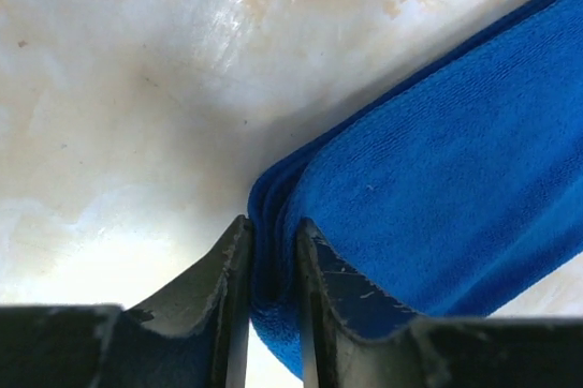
[request] how far away is the blue towel seen at (535, 137) from the camera in this shot
[centimeters] Format: JSON
[reply] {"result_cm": 19.0}
[request] How far to the left or right of where the gripper is pointing is the blue towel seen at (535, 137), in centimeters? Format: JSON Count right as positive.
[reply] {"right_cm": 10.8}
